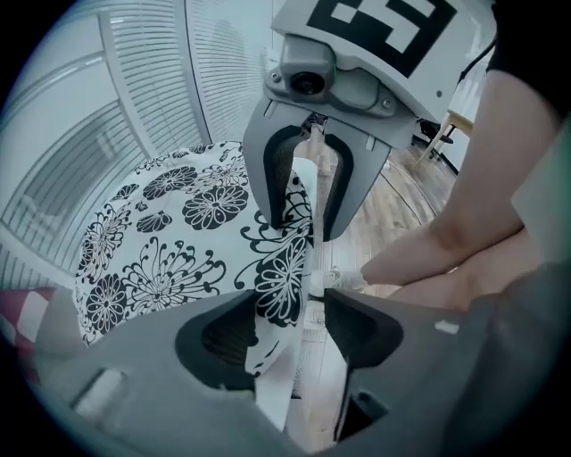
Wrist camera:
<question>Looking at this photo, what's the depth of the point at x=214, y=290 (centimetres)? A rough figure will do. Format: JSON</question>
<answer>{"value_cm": 11}</answer>
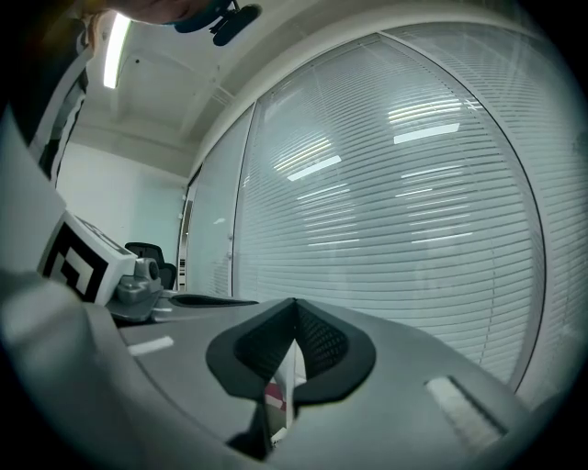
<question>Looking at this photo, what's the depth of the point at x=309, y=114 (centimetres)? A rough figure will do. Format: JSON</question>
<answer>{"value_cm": 50}</answer>
